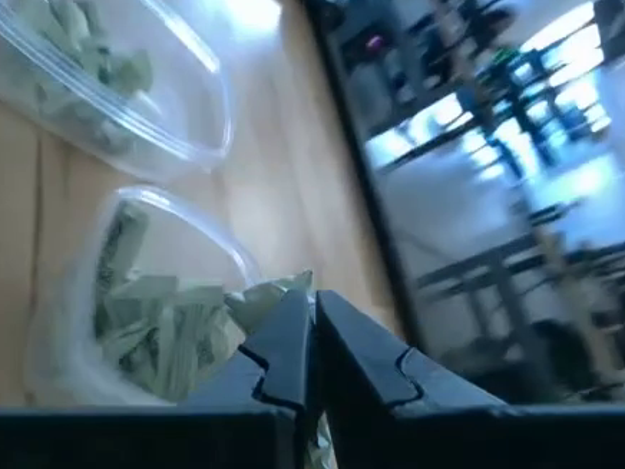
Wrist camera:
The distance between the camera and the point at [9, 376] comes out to 0.16 metres.
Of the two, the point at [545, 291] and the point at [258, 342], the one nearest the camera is the point at [258, 342].
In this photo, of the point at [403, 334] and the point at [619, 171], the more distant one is the point at [619, 171].
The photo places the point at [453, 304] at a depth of 2.87 metres.
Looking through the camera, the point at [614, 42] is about 2.56 metres away.
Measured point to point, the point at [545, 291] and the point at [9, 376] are 2.78 metres apart.
